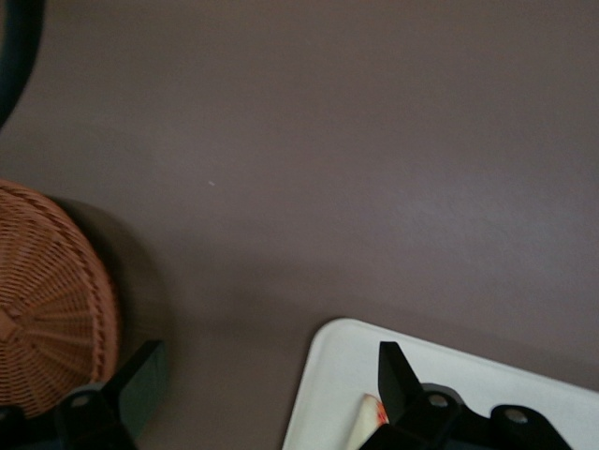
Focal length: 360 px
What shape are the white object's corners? The visible corner of the white object is rounded.
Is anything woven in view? Yes, at the left edge.
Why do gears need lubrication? Lubrication reduces friction and wear between the gear teeth and helps carry heat away.
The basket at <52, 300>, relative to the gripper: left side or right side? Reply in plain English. The basket at <52, 300>? left.
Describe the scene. A plain grey-brown surface fills most of the view. A round, orange-brown wicker item sits at the left, and part of a white tray with something pale and red on it is at the lower right. Black gripper fingers reach in from the bottom edge, and a dark curved object shows in the top left corner.
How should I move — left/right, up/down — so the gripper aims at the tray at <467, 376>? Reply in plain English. Move 16.0cm right and 10.3cm down.
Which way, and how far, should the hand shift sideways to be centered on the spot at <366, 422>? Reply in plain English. Around 7.2cm right.
